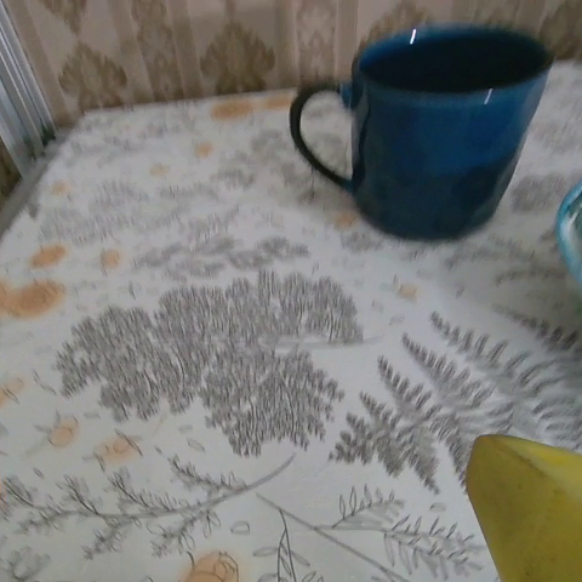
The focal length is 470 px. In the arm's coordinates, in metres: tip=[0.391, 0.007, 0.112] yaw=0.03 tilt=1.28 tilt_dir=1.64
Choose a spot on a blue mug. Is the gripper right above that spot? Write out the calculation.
Blue mug: at (441, 100)
Going straight down, the gripper lands: below the picture
Offset right in the picture ≈ 0.094 m
Offset up in the picture ≈ 0.155 m
Picture right, in the arm's axes = (cos(yaw), sin(yaw)) = (cos(0.03), sin(0.03)) = (1.000, 0.030)
Picture up, in the arm's axes = (-sin(yaw), cos(yaw)) = (-0.030, 1.000)
Move = offset right × picture right + offset up × picture up = 0.094 × (1.000, 0.030) + 0.155 × (-0.030, 1.000) = (0.089, 0.158) m
Target = tip + move = (0.391, 0.007) + (0.089, 0.158) = (0.480, 0.165) m
Length of the move = √(0.089² + 0.158²) = 0.181 m
Lined up (within 0.02 m)? 0.181 ≥ 0.02, so no
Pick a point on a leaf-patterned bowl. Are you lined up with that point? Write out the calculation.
Leaf-patterned bowl: at (578, 217)
Going straight down, the gripper lands: below the picture
Offset right in the picture ≈ 0.140 m
Offset up in the picture ≈ 0.114 m
Picture right, in the arm's axes = (cos(yaw), sin(yaw)) = (cos(0.03), sin(0.03)) = (1.000, 0.030)
Picture up, in the arm's axes = (-sin(yaw), cos(yaw)) = (-0.030, 1.000)
Move = offset right × picture right + offset up × picture up = 0.140 × (1.000, 0.030) + 0.114 × (-0.030, 1.000) = (0.137, 0.118) m
Target = tip + move = (0.391, 0.007) + (0.137, 0.118) = (0.528, 0.125) m
Length of the move = √(0.137² + 0.118²) = 0.181 m
Lined up (within 0.02 m)? 0.181 ≥ 0.02, so no
